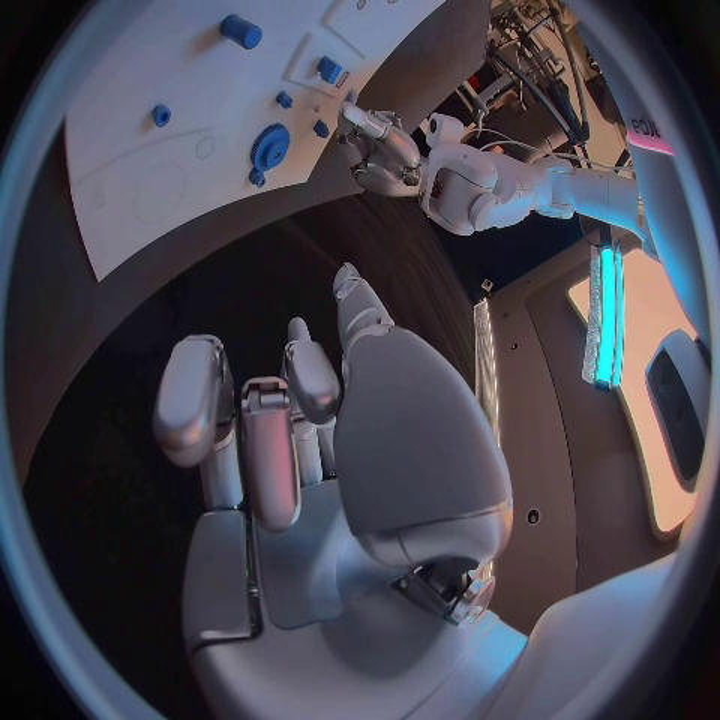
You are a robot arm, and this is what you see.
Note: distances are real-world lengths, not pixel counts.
distance from the spot at (462, 294) to the spot at (489, 308):
0.42 metres
camera-to-spot at (183, 266) distance:
0.25 metres
deeper object, the spot at (462, 294) vs the spot at (503, 366):
the spot at (462, 294)
measured depth of the spot at (456, 329):
1.84 metres
